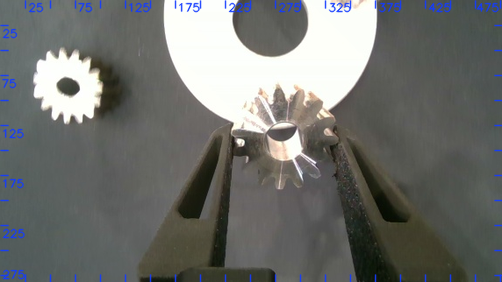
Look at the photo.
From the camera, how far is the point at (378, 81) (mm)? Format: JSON {"value_mm": 198}
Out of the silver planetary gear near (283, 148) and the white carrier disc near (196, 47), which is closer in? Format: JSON {"value": "silver planetary gear"}
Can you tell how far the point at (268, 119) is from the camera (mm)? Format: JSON {"value_mm": 110}
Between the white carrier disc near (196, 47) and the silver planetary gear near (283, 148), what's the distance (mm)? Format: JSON {"value_mm": 109}
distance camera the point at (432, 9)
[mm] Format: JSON {"value_mm": 190}
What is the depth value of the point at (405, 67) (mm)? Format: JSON {"value_mm": 197}
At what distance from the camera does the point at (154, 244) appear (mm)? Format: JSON {"value_mm": 70}
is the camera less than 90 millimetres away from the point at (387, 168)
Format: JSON {"value": false}
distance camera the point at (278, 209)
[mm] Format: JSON {"value_mm": 217}
